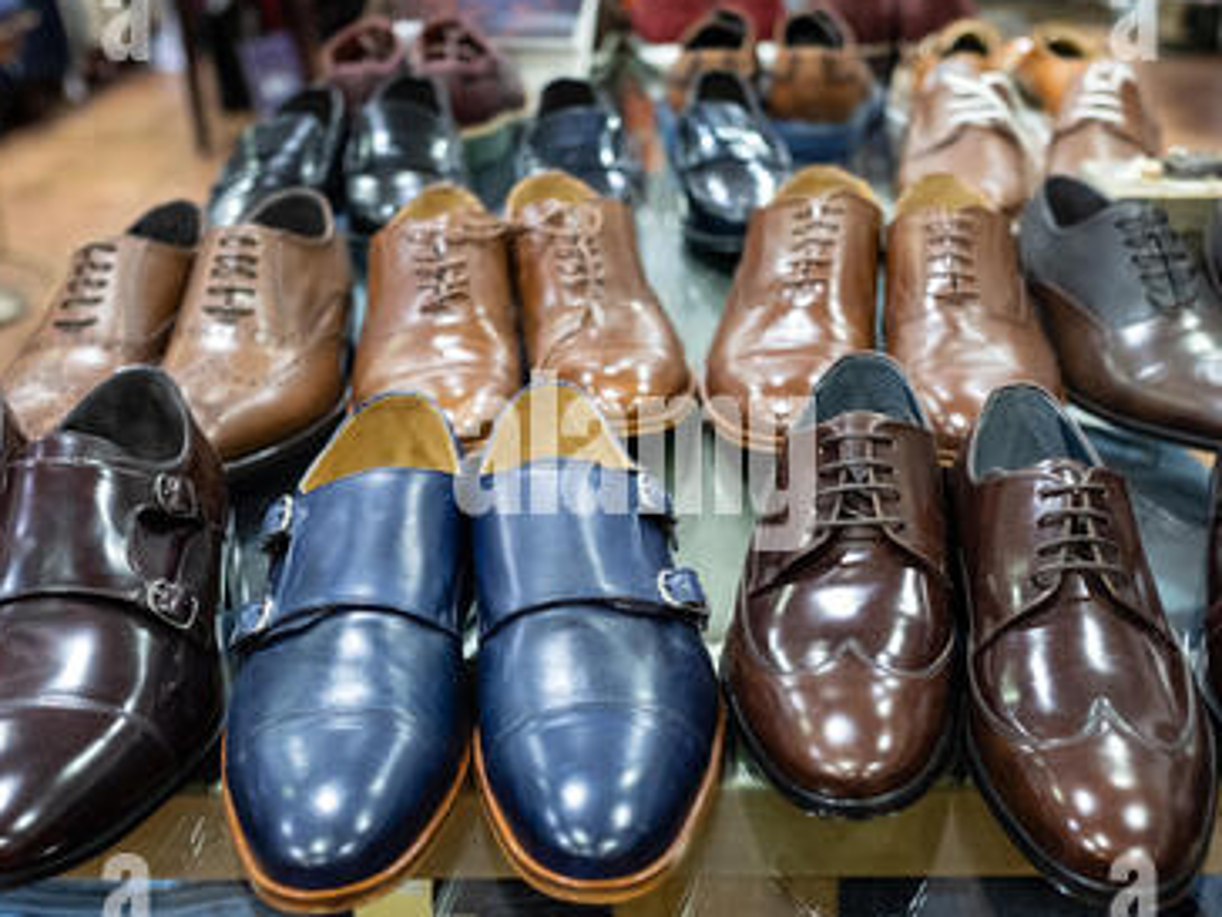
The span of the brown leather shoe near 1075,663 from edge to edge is 9 cm.
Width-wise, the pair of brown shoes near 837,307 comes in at 19 cm.
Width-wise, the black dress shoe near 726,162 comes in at 9 cm.
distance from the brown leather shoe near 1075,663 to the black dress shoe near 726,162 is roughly 66 cm
